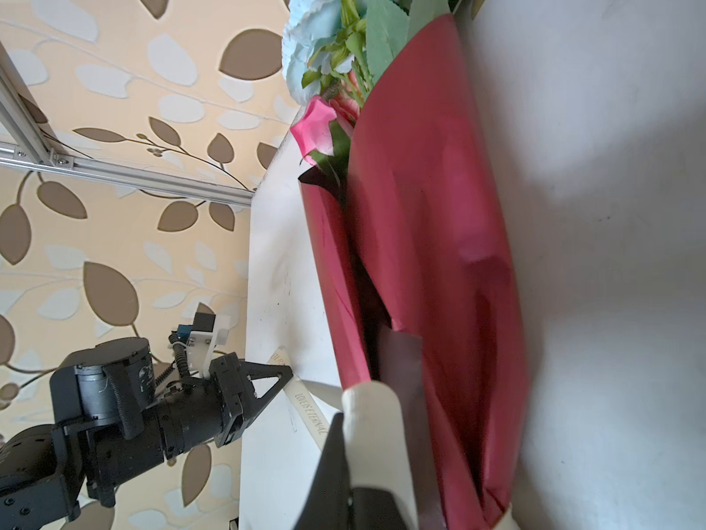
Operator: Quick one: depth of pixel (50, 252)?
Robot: I'd estimate 0.609 metres.
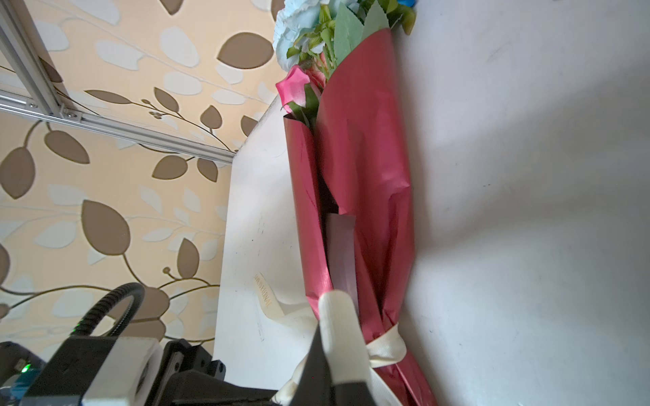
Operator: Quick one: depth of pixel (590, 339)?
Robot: I'd estimate 0.101 metres.
